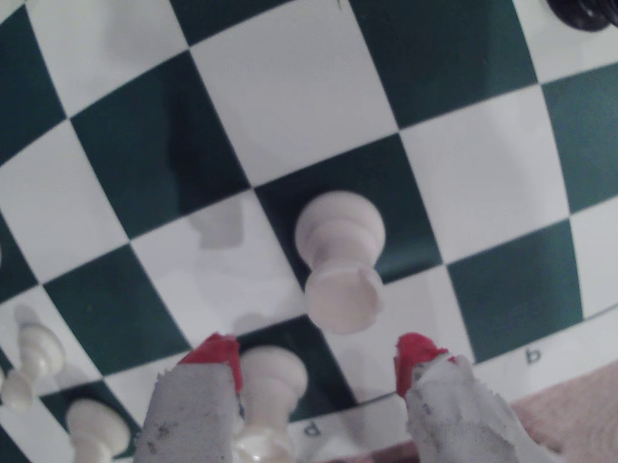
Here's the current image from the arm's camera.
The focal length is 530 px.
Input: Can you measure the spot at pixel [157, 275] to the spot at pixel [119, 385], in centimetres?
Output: 4.6 centimetres
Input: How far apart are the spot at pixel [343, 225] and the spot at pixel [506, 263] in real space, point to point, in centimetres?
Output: 4.9 centimetres
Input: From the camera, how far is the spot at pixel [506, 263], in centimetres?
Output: 13.3 centimetres
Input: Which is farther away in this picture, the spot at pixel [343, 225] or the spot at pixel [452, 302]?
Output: the spot at pixel [452, 302]
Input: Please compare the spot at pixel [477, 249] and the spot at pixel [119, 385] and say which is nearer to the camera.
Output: the spot at pixel [477, 249]
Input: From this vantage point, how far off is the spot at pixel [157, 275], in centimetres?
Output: 13.5 centimetres
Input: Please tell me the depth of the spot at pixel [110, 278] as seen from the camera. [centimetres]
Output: 13.6 centimetres
